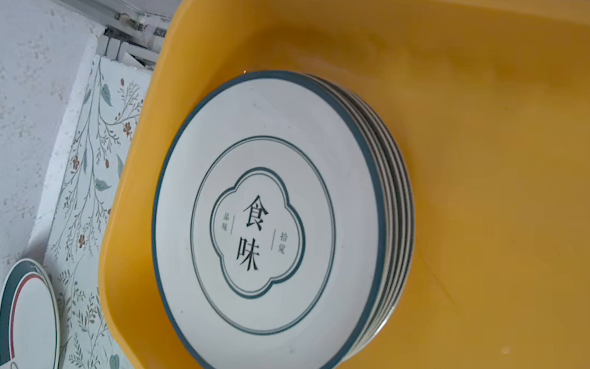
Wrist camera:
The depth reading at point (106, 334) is thirty-seven centimetres.
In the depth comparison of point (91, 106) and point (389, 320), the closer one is point (389, 320).
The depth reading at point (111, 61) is forty-one centimetres.
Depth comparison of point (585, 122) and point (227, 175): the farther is point (227, 175).
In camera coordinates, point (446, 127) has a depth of twenty-two centimetres.
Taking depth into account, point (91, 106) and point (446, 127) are forty centimetres apart.
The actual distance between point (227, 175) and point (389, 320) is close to thirteen centimetres.
